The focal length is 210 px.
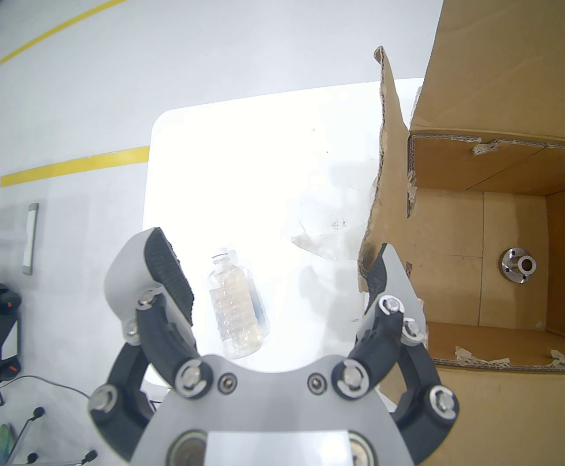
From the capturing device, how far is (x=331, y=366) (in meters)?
0.064

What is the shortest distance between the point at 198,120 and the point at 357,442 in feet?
1.795

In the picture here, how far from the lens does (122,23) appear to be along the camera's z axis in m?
1.387

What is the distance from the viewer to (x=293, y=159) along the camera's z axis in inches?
16.10

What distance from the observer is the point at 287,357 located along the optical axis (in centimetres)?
36.6

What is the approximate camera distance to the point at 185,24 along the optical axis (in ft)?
4.171

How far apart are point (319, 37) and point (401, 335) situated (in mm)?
1526

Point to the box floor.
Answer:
(517, 265)

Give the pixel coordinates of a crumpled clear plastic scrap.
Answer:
(316, 244)

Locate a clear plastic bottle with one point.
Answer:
(233, 305)

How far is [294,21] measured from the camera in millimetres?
1132

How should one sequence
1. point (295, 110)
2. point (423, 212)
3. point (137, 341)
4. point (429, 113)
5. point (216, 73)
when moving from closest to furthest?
point (137, 341) < point (429, 113) < point (423, 212) < point (295, 110) < point (216, 73)

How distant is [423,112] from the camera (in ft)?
0.664

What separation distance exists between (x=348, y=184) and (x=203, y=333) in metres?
0.390

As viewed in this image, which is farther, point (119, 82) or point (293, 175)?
point (119, 82)

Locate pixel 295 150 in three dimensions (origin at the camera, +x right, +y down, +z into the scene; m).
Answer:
(0.039, -0.166, 0.411)

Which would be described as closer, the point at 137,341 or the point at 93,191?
the point at 137,341

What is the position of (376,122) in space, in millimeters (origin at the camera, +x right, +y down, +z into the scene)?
(190, -212, 387)

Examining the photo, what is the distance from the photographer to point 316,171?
39.7cm

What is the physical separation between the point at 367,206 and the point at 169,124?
0.466 m
